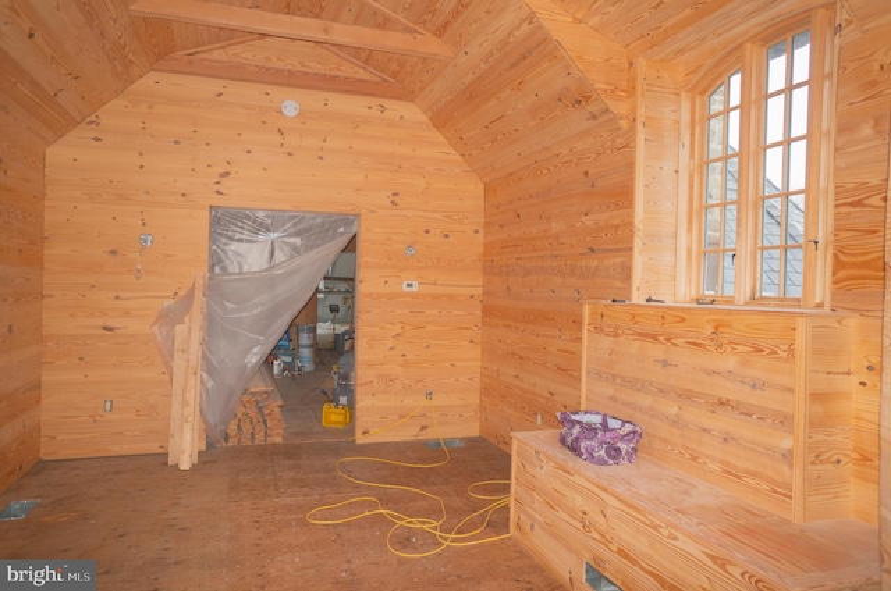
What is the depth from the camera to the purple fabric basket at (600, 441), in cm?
248.0
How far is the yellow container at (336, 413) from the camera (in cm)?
525.0
